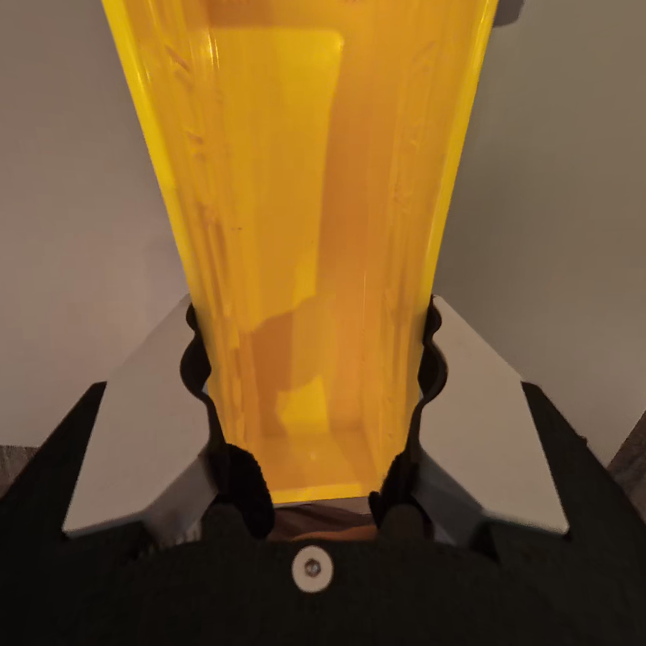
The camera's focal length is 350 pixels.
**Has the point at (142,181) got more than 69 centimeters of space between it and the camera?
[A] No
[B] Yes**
A

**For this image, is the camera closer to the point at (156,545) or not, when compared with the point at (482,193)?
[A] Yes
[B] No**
A

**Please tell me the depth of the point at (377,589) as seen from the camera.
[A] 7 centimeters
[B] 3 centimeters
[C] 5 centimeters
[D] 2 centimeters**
C

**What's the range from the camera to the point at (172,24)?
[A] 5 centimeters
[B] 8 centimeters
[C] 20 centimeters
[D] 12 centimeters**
D

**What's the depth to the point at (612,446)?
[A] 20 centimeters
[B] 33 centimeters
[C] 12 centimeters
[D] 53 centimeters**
D

